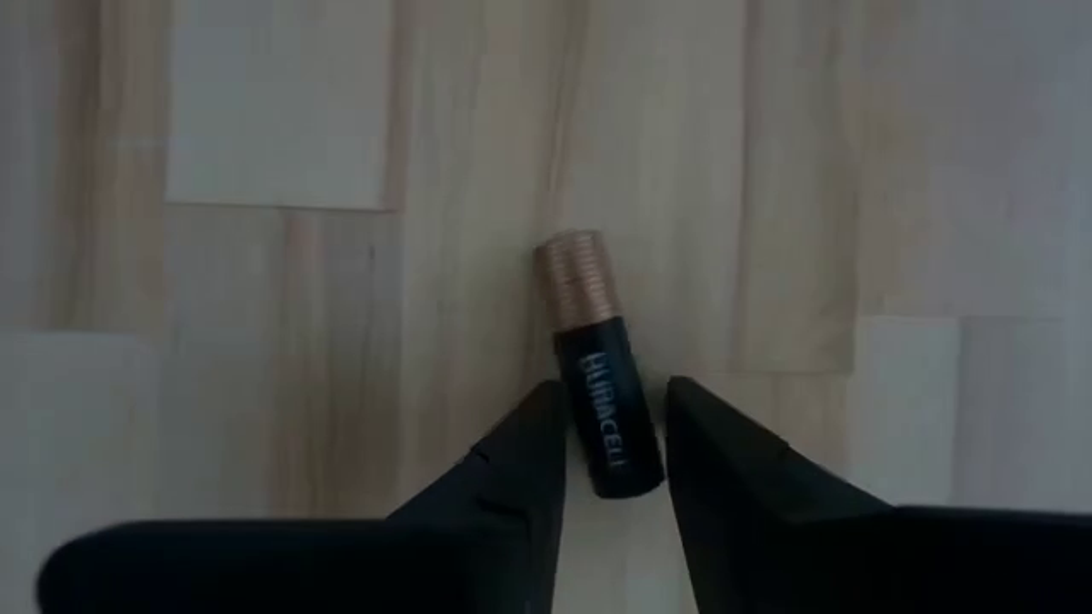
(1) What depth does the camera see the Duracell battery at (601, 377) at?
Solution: Around 9.9 centimetres.
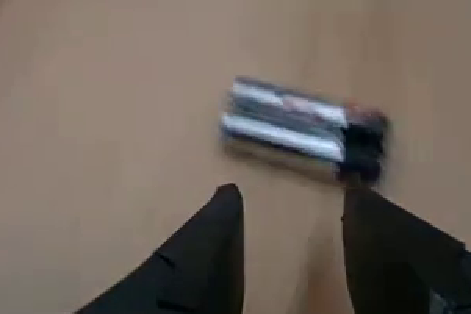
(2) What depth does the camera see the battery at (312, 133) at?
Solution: Around 12.9 centimetres.
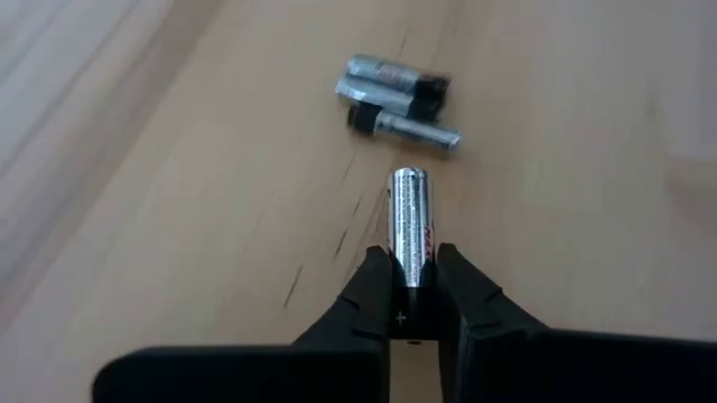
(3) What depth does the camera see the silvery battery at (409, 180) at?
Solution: Around 10.9 centimetres.
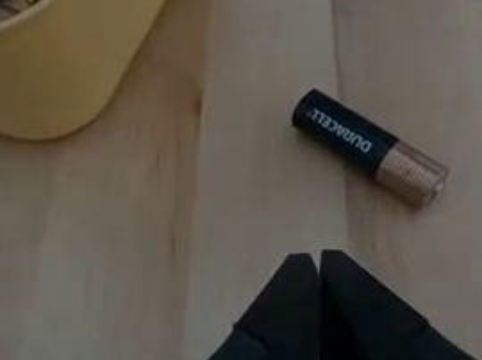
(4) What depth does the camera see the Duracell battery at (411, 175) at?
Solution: Around 16.6 centimetres.
